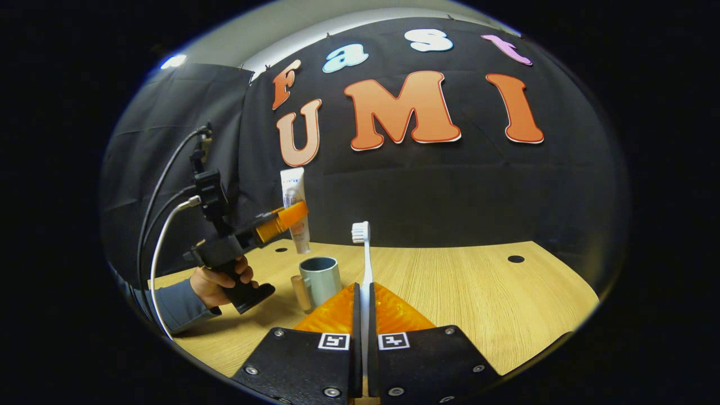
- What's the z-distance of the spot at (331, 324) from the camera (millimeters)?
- ~81 millimeters
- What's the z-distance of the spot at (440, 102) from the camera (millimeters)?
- ~410 millimeters
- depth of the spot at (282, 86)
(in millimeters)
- ~733 millimeters
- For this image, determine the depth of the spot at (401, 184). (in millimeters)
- ~551 millimeters
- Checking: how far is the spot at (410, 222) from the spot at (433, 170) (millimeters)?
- ~201 millimeters
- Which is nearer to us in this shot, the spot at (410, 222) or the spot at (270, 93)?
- The spot at (410, 222)
